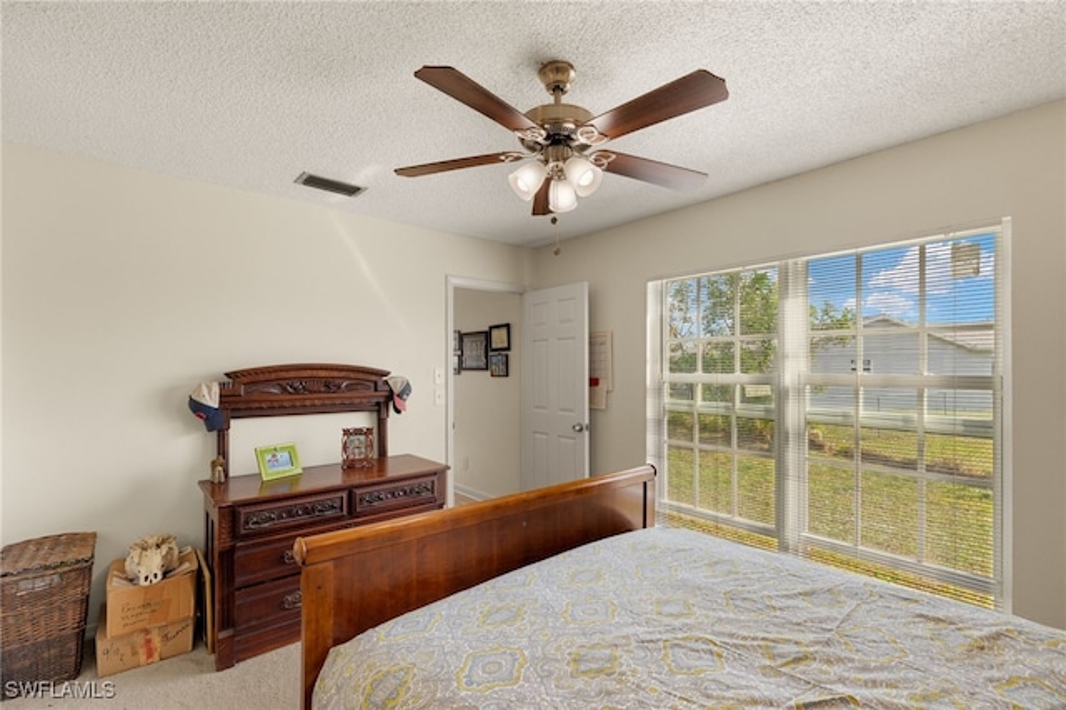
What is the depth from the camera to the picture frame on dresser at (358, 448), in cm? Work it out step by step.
Edges: (358, 427), (358, 468)
True size parallel to the image plane ≈ 27.2 cm
Size in the image = 468 − 427 = 41 px
Focal length ≈ 500 px
Depth = focal length × true size / size in the image = 500 × 27.2 / 41 = 331.7 cm
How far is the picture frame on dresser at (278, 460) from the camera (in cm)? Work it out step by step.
Edges: (257, 465), (299, 456)
True size parallel to the image plane ≈ 24.9 cm
Size in the image = √((299 − 257)² + (465 − 456)²) = 43 px
Depth = focal length × true size / size in the image = 500 × 24.9 / 43 = 289.5 cm
